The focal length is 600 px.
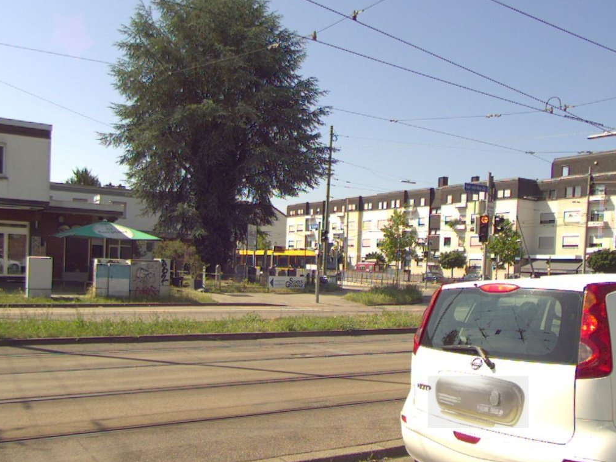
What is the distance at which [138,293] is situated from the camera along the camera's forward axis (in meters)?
22.1

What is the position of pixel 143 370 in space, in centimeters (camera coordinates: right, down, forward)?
(-215, 176, 760)

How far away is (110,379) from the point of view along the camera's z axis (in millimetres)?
7074

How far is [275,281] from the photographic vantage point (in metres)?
30.0

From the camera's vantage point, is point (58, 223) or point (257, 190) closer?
point (58, 223)

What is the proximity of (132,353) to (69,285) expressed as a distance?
1721 cm

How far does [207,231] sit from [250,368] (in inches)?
1173

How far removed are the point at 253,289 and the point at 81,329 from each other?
17706 mm

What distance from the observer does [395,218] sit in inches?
3071

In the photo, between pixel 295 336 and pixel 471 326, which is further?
pixel 295 336

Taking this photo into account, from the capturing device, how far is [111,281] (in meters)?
21.8

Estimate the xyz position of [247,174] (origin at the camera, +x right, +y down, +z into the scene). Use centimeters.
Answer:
(-374, -328, 3661)

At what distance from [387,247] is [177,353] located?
6942cm

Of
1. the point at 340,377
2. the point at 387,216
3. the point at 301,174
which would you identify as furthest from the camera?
the point at 387,216

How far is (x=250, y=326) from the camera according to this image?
40.7ft

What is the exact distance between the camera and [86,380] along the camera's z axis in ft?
22.9

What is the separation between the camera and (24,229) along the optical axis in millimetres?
27623

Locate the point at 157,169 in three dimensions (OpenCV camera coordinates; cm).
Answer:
(-1043, -403, 4104)

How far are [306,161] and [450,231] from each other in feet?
161

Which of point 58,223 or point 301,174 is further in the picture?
point 301,174

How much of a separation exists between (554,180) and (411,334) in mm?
74536

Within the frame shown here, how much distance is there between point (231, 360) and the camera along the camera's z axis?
884 cm

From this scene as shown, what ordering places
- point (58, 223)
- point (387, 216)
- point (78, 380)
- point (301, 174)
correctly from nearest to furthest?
1. point (78, 380)
2. point (58, 223)
3. point (301, 174)
4. point (387, 216)
